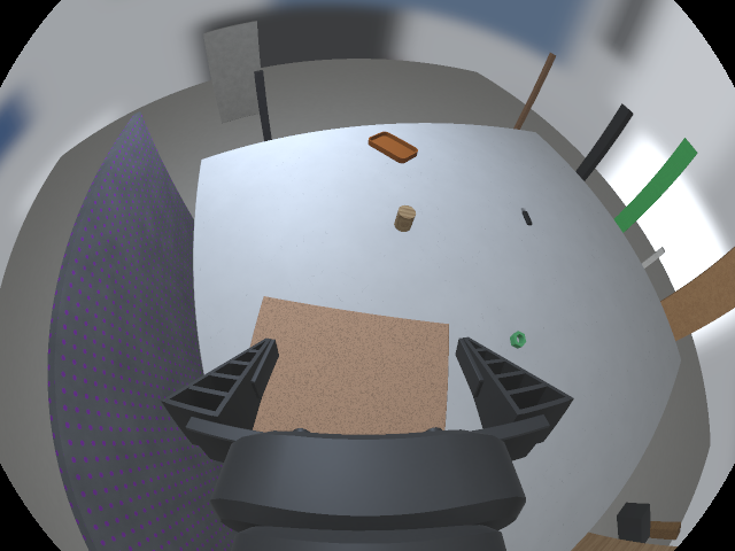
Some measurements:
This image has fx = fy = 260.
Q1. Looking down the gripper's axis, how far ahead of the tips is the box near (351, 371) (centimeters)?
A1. Roughly 11.2cm.

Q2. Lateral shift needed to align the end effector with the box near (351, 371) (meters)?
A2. It's 0.016m left.

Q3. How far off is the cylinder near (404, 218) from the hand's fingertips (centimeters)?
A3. The gap is 35.4cm.

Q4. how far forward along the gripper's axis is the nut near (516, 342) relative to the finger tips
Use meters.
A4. Looks like 0.204m.

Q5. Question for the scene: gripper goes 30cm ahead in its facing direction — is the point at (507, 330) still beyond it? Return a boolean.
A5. false

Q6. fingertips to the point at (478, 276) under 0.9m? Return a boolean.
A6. true

